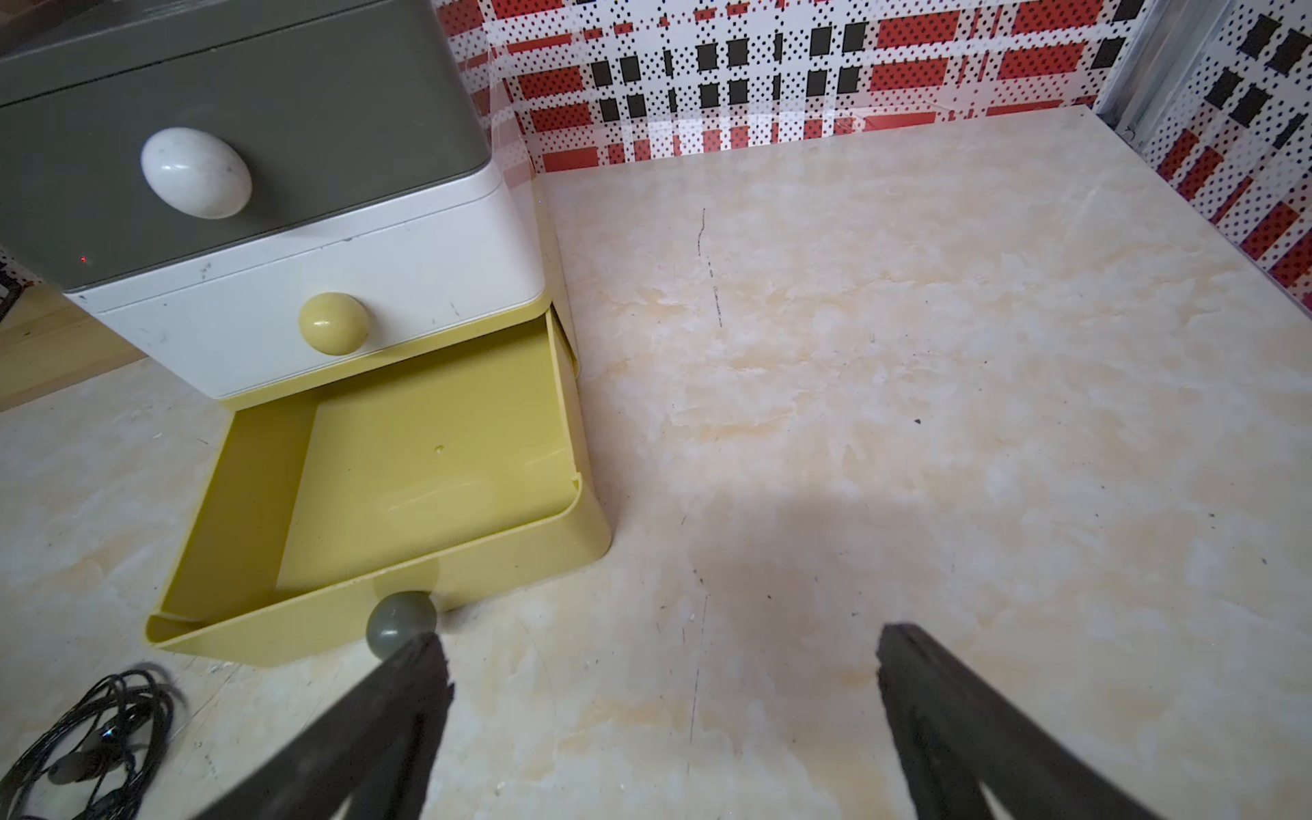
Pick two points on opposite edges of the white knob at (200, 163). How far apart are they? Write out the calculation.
Physical span ≈ 2.8 cm
Edges: (176, 209), (215, 137)
Span in pixels = sqrt((215 - 176)^2 + (209 - 137)^2) = 82 px
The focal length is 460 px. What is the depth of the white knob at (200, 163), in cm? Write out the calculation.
Depth = focal length * physical span / span in pixels = 460 * 2.8 / 82 = 15.7 cm
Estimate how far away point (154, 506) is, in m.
0.321
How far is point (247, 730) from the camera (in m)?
0.230
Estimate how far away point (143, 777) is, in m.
0.221
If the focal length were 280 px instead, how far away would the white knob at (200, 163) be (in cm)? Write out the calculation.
Depth = focal length * physical span / span in pixels = 280 * 2.8 / 82 = 9.6 cm
